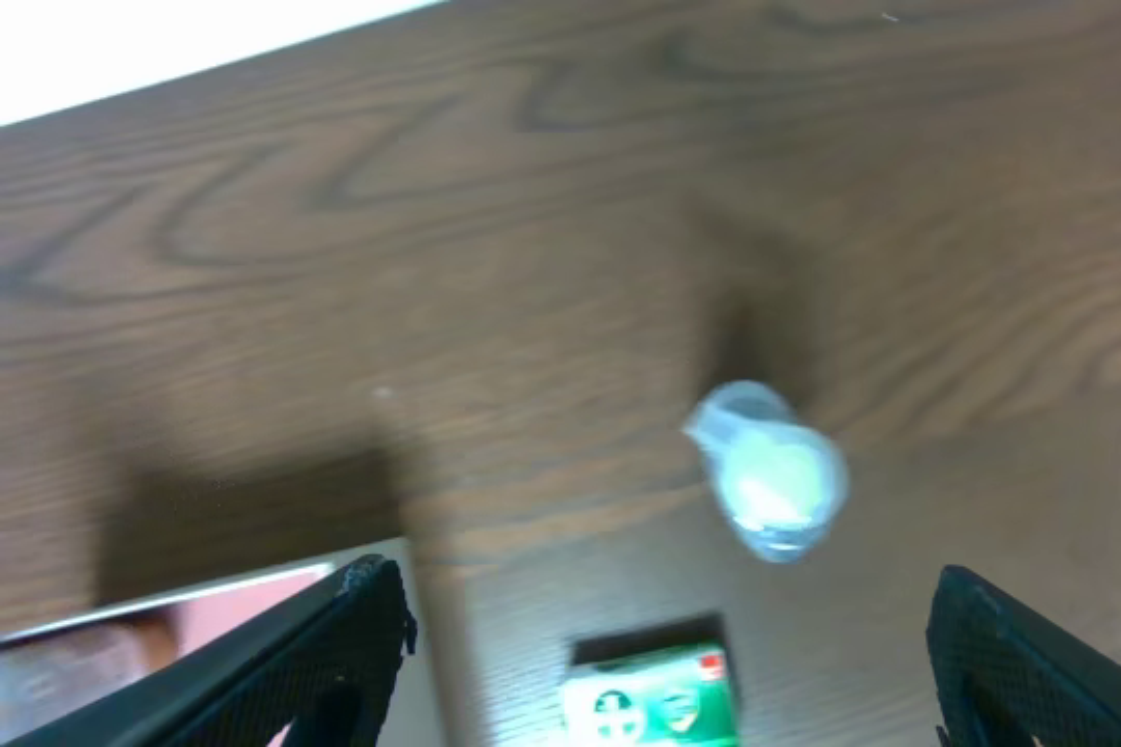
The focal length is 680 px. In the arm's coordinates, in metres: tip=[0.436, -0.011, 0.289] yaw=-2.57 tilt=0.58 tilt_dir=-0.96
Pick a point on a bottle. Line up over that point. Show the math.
Bottle: pixel (777, 467)
Going straight down, the gripper lands at: (672, 509)
Error right in the picture: about 0.041 m
Error up in the picture: about 0.023 m
Picture right, in the arm's axes = (cos(yaw), sin(yaw)) = (cos(-2.57), sin(-2.57)) = (-0.841, -0.541)
Picture up, in the arm's axes = (-sin(yaw), cos(yaw)) = (0.541, -0.841)
Move = error right * picture right + error up * picture up = 0.041 * (-0.841, -0.541) + 0.023 * (0.541, -0.841) = (-0.022, -0.042) m
Goal = tip + move = (0.436, -0.011) + (-0.022, -0.042) = (0.414, -0.053) m
Length of the move = sqrt((-0.022)^2 + (-0.042)^2) = 0.047 m
Lined up to begin with (within 0.02 m)? 0.047 >= 0.02, so no
